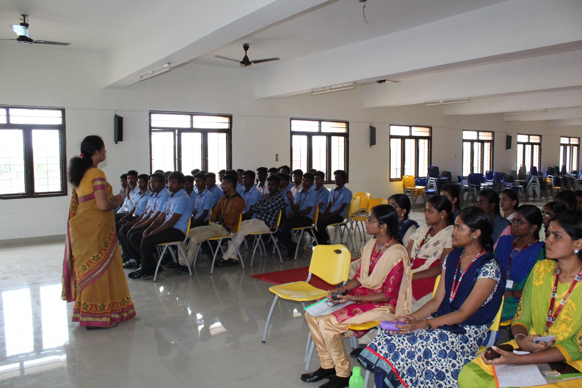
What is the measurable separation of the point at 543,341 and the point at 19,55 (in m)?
8.48

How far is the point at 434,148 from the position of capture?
1428 cm

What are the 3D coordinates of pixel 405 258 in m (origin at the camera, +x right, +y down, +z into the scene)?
(0.71, 0.40, 2.95)

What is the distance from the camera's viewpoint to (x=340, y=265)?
11.7 ft

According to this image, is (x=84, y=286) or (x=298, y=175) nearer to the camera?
(x=84, y=286)

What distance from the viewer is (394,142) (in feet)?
43.4

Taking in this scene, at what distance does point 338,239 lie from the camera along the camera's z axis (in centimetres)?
831

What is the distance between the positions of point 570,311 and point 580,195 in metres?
3.54

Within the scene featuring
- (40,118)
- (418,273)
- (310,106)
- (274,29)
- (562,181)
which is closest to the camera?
(418,273)

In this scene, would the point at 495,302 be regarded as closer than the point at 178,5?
Yes

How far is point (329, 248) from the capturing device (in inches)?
145

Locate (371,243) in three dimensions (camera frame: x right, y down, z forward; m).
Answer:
(0.55, 0.34, 3.24)

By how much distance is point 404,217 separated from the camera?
4.48m

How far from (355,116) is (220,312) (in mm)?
8585

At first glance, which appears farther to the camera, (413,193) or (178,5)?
(413,193)

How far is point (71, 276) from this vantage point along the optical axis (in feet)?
13.6

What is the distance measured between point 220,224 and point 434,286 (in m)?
3.84

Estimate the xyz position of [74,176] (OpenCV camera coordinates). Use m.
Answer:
(-1.82, -0.15, 3.98)

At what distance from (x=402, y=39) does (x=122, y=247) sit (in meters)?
4.86

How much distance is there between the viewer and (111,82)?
811 centimetres

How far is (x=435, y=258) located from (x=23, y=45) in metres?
7.43

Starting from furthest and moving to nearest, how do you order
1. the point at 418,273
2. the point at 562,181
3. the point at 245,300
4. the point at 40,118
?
the point at 562,181, the point at 40,118, the point at 245,300, the point at 418,273

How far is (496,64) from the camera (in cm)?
891
